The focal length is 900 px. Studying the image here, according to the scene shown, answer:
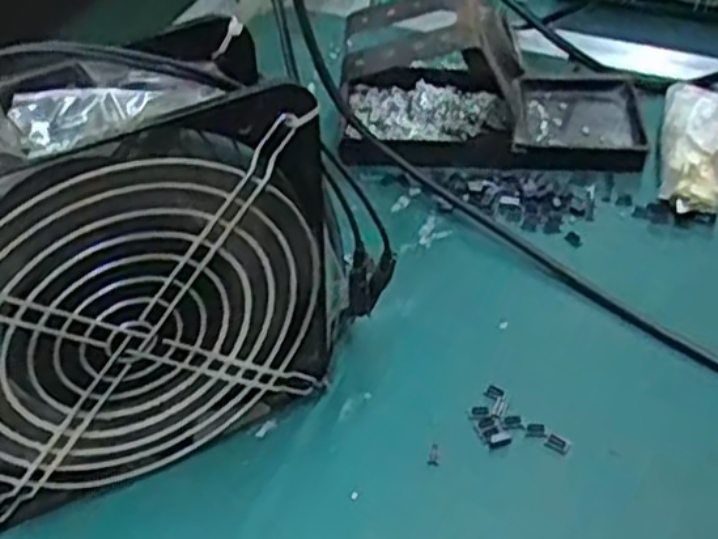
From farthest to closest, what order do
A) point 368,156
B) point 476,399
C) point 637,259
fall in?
point 368,156 > point 637,259 > point 476,399

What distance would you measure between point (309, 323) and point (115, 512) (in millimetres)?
100

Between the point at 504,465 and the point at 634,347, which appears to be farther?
the point at 634,347

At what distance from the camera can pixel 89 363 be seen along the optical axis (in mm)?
292

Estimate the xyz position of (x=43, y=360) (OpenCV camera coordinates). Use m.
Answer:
(-0.100, 0.029, 0.282)

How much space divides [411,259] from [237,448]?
13.0cm

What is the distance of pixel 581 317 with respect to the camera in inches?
15.98

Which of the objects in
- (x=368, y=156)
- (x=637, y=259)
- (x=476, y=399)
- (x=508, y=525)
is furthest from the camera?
(x=368, y=156)

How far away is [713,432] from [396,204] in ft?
0.60

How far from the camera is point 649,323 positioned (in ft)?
1.31

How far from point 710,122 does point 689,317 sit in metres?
0.12

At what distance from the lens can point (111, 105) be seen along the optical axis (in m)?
0.25

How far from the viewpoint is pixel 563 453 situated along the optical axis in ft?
1.16

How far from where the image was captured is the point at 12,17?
704 mm

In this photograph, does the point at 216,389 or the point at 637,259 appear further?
the point at 637,259

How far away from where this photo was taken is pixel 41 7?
0.70 meters

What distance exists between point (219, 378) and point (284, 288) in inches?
1.66

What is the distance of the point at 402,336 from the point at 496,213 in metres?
0.09

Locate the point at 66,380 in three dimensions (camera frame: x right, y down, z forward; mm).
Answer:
(-96, 36, 292)

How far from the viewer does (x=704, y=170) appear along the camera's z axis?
0.45 meters

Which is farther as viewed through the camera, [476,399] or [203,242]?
[476,399]

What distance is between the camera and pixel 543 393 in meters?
0.37

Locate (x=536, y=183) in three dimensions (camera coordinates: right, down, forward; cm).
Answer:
(9.0, -4.3, 46.2)
